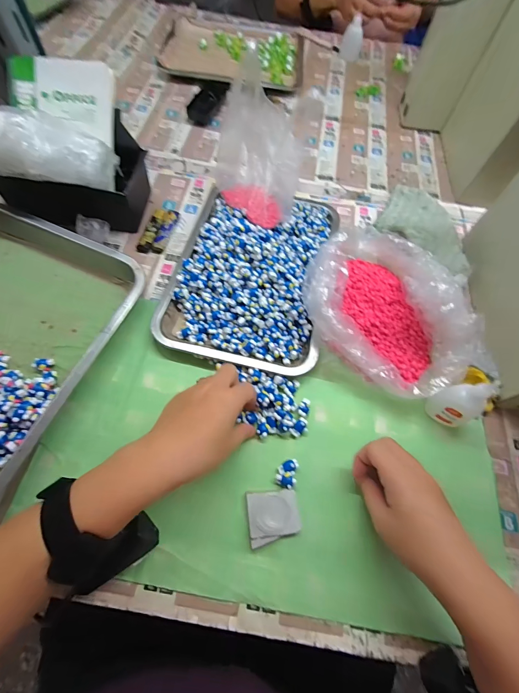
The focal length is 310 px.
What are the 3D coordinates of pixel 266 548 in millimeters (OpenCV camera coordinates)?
(7, 196, 306)

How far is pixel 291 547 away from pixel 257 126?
20.70 inches

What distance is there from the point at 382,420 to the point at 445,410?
0.228ft

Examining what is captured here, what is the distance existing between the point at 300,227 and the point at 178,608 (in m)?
0.467

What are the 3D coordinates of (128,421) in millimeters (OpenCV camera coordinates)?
(-150, 86, 360)

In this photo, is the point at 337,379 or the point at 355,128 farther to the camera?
the point at 355,128

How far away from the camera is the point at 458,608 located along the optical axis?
0.754 ft

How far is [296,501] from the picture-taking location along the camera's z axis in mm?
323

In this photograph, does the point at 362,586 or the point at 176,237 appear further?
the point at 176,237

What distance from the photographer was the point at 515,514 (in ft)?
1.087

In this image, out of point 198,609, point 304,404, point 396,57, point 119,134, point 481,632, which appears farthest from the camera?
point 396,57

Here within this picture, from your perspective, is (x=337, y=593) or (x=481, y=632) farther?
(x=337, y=593)

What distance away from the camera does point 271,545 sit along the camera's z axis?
0.307 metres

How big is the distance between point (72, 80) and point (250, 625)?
0.673 m

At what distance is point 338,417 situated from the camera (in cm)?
37.3

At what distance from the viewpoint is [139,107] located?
0.621 m

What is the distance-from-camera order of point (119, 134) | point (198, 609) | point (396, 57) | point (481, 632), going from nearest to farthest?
point (481, 632), point (198, 609), point (119, 134), point (396, 57)

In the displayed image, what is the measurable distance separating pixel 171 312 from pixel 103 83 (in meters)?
0.331

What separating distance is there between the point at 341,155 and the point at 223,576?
2.249ft

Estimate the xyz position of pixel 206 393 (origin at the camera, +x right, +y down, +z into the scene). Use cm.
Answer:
(-4.9, 4.4, 29.4)

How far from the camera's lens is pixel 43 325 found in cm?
39.8

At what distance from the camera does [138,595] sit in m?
0.287

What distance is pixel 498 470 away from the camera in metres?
0.355
